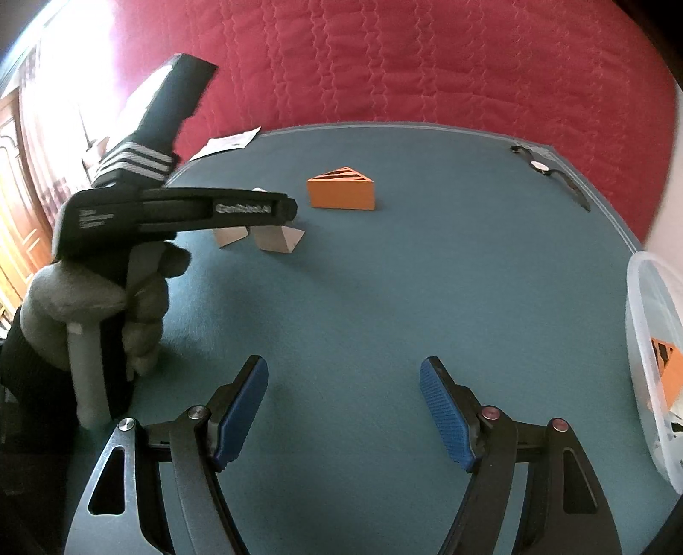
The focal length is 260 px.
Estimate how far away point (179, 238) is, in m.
0.245
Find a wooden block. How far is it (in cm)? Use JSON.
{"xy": [271, 238], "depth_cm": 19.2}
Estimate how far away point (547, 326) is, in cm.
13.0
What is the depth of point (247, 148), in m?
0.422
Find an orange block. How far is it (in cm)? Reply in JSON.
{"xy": [342, 188], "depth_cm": 21.5}
